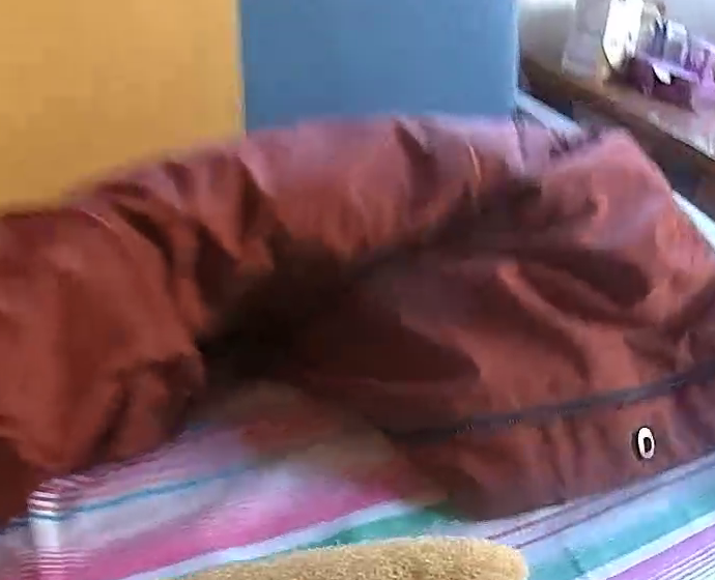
Question: Which is farther from the spot the photo was taken from, the dark red jacket at [253, 324] or the spot at [34, 561]? Answer in a sentence.
Answer: Seen from the camera, of the dark red jacket at [253, 324] and the spot at [34, 561] the further one is the dark red jacket at [253, 324].

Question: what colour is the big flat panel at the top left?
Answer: yellow-orange

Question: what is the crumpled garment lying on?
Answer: it's lying on a striped cloth.

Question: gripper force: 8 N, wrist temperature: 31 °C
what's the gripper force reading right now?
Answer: 8 N

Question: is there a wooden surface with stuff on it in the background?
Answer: yes, there is

Question: What's the range from the camera to the spot at [148, 213]? Answer in a sentence.
Answer: From the lens, the spot at [148, 213] is about 24 cm away.

Question: Distance of the spot at [548, 380] from the lens? Answer in a sentence.
Answer: The spot at [548, 380] lies at roughly 27 cm from the camera.

